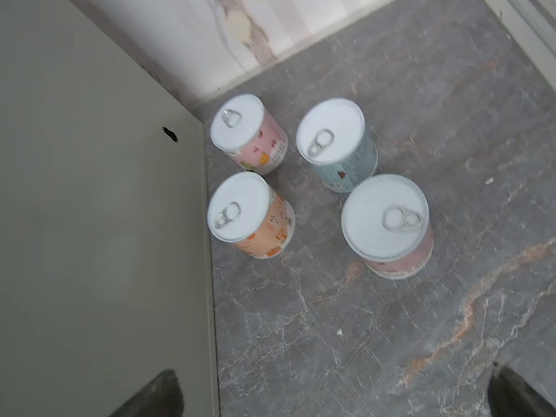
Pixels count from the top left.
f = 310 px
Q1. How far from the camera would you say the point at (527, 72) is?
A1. 0.294 meters

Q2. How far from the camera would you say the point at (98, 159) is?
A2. 0.328 meters

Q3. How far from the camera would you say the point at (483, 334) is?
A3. 0.234 meters

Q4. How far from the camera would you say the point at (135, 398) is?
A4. 0.086 meters

